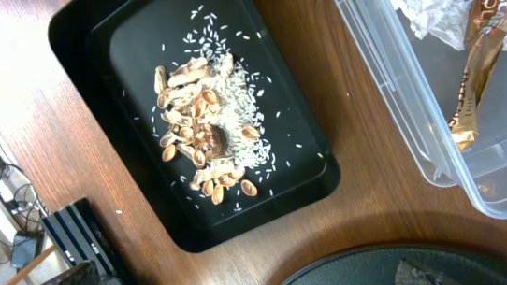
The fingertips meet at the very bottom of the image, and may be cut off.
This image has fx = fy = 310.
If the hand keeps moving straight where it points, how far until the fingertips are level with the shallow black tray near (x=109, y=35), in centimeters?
27.1 centimeters
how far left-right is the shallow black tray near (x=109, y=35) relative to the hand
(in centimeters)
left: 14.6 centimeters
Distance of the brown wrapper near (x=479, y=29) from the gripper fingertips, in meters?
0.268 meters
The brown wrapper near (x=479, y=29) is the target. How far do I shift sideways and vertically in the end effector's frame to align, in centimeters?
right: 17.9 centimeters, then up: 6.6 centimeters
